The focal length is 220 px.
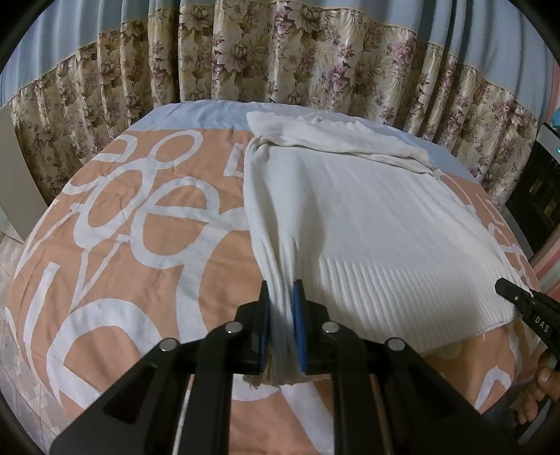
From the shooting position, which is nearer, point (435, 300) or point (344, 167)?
point (435, 300)

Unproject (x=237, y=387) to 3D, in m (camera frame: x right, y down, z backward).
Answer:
(-0.031, 0.114, -0.123)

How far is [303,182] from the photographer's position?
0.881 ft

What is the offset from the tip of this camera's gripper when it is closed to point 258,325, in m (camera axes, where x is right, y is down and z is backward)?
(-0.009, 0.005, 0.047)

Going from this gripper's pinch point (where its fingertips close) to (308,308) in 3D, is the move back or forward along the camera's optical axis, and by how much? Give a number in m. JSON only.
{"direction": "back", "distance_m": 0.034}

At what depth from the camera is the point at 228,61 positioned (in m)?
0.572

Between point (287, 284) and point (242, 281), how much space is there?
0.226 ft

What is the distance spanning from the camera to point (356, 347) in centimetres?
6.6

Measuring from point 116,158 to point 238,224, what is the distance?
1.017ft

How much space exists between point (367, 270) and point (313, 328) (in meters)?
0.112

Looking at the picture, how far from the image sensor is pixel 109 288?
15.7 centimetres

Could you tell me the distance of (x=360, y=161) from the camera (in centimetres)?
35.8

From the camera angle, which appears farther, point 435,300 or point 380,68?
point 380,68

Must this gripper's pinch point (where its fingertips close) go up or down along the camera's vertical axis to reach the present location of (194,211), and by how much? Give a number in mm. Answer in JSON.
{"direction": "up", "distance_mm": 56}

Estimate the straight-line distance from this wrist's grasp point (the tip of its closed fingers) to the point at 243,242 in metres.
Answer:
0.099

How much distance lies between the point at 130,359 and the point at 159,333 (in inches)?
1.49

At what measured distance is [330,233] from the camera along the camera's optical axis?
21.3 cm

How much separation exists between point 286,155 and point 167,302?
26.9 centimetres

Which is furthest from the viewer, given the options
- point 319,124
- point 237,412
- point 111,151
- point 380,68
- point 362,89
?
point 362,89

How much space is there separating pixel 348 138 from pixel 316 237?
0.302 metres

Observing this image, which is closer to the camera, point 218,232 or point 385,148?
point 218,232

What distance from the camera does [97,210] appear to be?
22.2cm

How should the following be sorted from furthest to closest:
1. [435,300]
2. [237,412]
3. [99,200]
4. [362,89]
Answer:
1. [362,89]
2. [99,200]
3. [435,300]
4. [237,412]

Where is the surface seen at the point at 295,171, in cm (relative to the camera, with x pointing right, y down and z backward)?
(2.1, -8.0, -28.9)

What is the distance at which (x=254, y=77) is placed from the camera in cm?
71.1

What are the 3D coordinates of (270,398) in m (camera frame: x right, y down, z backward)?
(-0.007, 0.121, -0.120)

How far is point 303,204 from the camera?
22.7 centimetres
